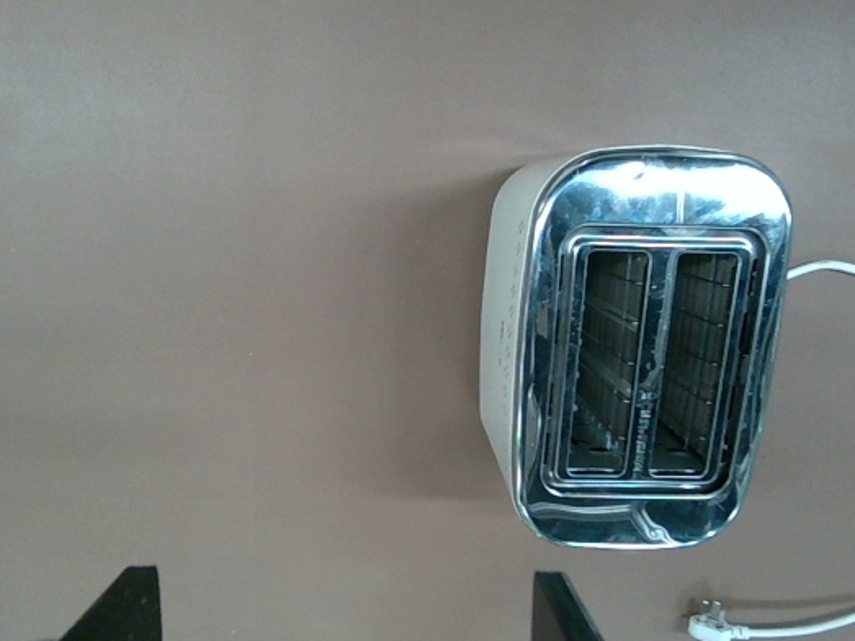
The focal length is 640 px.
In gripper terms, how much left/right and up/down until the tool tip points at the toaster @ <635, 342>? No need to be exact. Reply in plain English. Answer: In the wrist camera view, aligning the jaws with the toaster @ <635, 342> takes a move of 160 mm to the right and 41 mm up.
Question for the scene: gripper goes 100 mm ahead in its facing direction — is the toaster @ <635, 342> still beyond it? True or false? Answer: true
